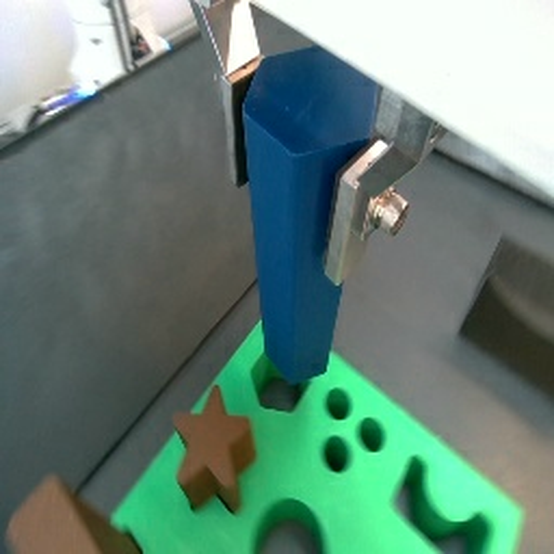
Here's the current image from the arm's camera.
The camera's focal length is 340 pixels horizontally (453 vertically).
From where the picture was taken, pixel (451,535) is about 27.2 cm away.
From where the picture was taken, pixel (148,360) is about 33.7 cm away.
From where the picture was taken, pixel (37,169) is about 29.1 cm away.
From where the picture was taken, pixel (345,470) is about 28.1 cm away.
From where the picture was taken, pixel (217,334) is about 38.1 cm away.
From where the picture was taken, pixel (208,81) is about 38.5 cm away.
